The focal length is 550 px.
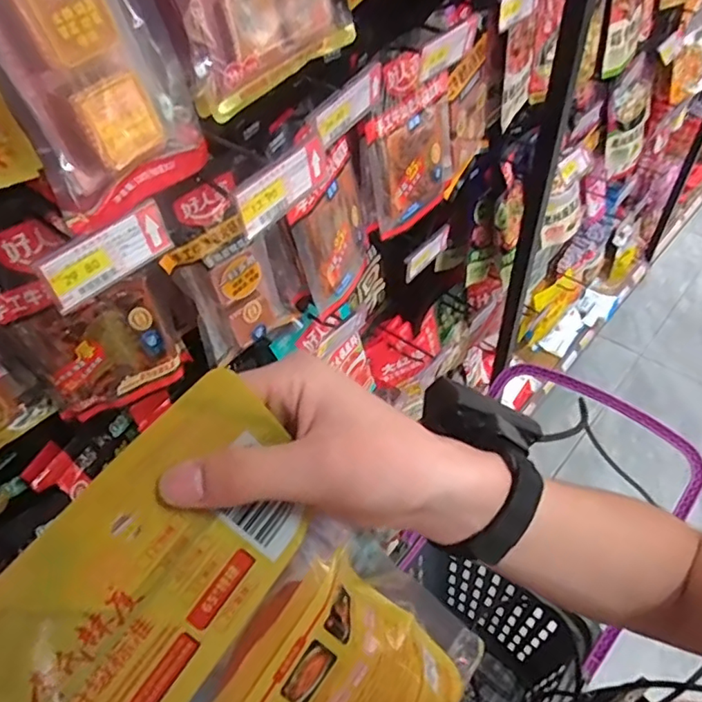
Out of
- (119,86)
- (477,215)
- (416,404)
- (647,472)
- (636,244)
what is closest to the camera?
(119,86)

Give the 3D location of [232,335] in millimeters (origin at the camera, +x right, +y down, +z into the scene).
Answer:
(-139, -18, 649)

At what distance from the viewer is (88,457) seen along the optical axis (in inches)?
26.75

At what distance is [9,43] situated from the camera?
0.337 metres

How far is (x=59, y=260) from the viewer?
0.384 m

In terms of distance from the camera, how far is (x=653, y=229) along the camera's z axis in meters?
2.059

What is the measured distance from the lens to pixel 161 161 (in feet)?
1.431

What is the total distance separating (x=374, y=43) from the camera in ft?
2.206

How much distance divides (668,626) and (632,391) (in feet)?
5.572

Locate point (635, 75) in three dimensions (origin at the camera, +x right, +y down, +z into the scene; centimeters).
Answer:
(61.6, -59.6, 119.6)

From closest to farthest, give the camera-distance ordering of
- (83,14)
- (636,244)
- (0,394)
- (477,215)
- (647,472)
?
1. (83,14)
2. (0,394)
3. (477,215)
4. (647,472)
5. (636,244)

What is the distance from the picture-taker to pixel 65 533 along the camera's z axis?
0.192 metres

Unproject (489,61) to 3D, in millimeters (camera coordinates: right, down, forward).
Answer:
(213, -444, 847)

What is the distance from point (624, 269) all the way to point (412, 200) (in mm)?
1531

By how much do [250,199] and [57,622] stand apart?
0.309 metres

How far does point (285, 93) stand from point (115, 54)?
24.6 centimetres

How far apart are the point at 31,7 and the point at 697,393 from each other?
204.6 cm

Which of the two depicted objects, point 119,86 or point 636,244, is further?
point 636,244

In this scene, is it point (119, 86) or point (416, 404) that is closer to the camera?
point (119, 86)

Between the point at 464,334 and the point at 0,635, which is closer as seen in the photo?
the point at 0,635

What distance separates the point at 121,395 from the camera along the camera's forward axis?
61.2cm

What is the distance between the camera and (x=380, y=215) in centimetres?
75.2

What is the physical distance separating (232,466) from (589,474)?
185.5 cm
